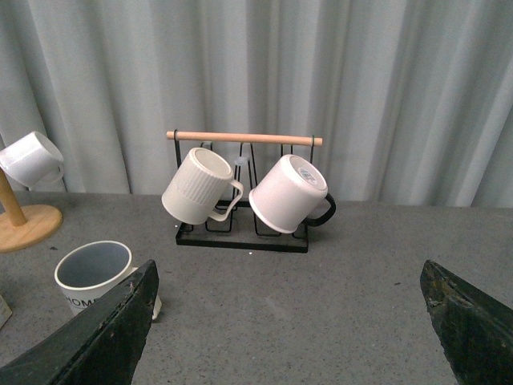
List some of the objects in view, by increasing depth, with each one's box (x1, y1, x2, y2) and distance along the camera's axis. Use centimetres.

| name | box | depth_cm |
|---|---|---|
| white mug | [55, 241, 162, 319] | 39.5 |
| white mug | [248, 154, 336, 233] | 44.4 |
| white mug | [162, 148, 244, 225] | 47.5 |
| white mug | [0, 132, 64, 188] | 51.0 |
| wooden mug tree | [0, 168, 63, 253] | 57.4 |
| black metal dish rack | [171, 130, 315, 253] | 58.8 |

